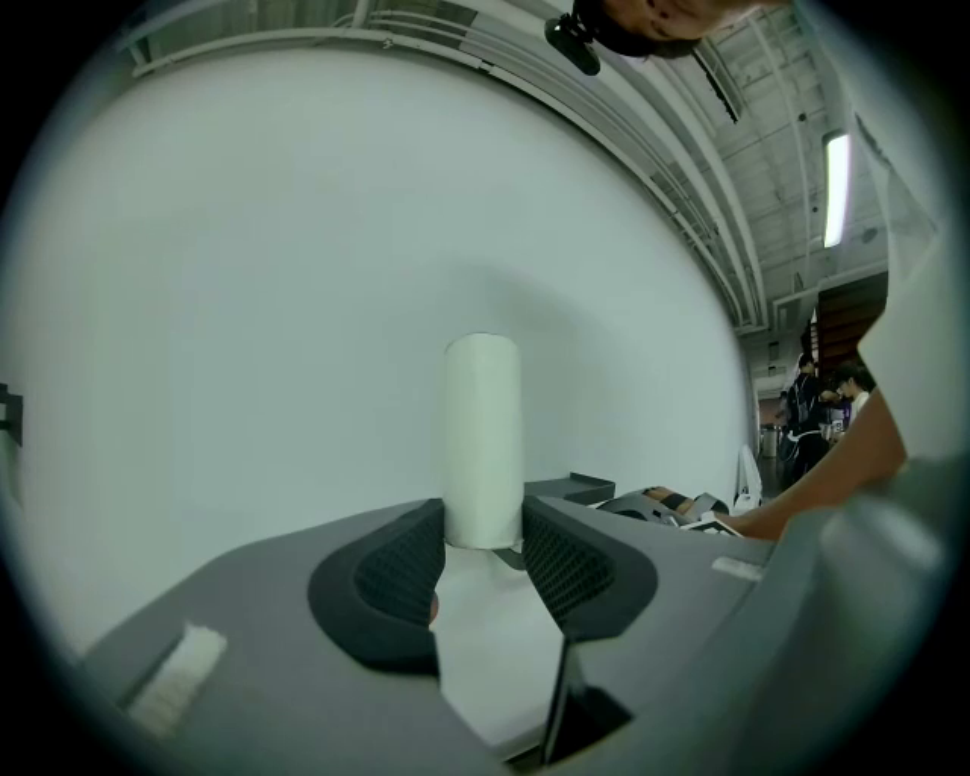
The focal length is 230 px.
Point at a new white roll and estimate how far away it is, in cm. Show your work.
Pixel: (482, 364)
Opposite edges: (446, 441), (522, 441)
Apparent size = 522 - 446 = 76 px
Real size: about 3.6 cm
Distance from the camera = focal length * real size / apparent size = 230 * 3.6 / 76 = 10.9 cm
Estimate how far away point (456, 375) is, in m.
0.111
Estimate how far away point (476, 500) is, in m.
0.098
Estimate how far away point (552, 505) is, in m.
0.093
